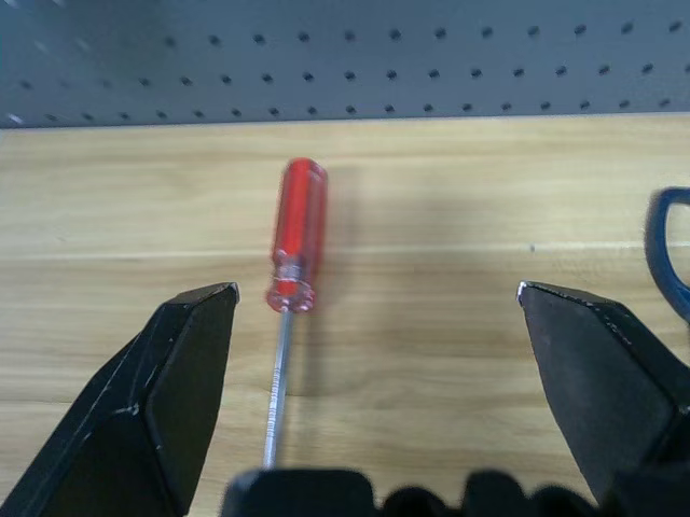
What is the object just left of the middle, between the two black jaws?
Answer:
a screwdriver
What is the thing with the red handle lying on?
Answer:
a wooden surface
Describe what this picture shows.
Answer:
A red-handled screwdriver lies on a light wooden surface between two black gripper jaws, with a grey panel full of holes behind it and part of a blue loop at the right edge.
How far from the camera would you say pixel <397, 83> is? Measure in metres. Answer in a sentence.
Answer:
Pixel <397, 83> sits about 0.238 m away.
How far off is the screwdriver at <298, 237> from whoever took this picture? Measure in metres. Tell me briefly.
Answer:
Estimated at 0.205 m.
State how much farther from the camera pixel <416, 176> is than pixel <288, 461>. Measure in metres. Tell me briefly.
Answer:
Something like 0.067 m.
